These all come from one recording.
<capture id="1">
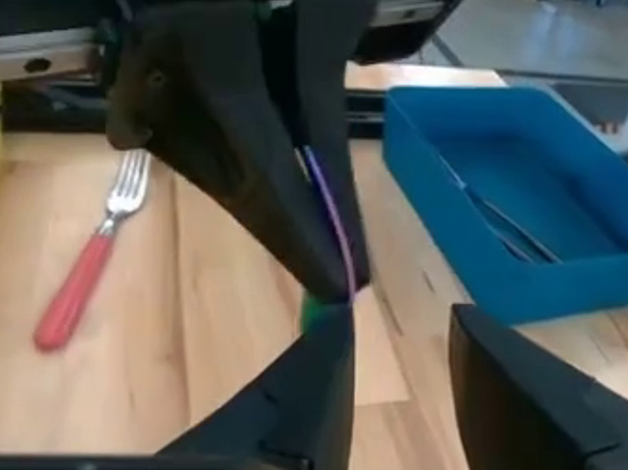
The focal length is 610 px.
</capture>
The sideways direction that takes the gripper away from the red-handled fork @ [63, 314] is right.
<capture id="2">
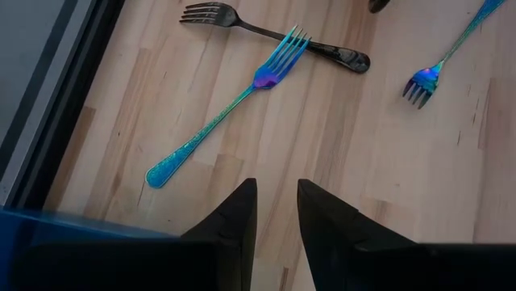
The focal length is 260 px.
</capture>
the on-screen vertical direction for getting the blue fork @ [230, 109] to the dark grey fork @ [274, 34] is up
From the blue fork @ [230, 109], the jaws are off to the right as seen in the photo.
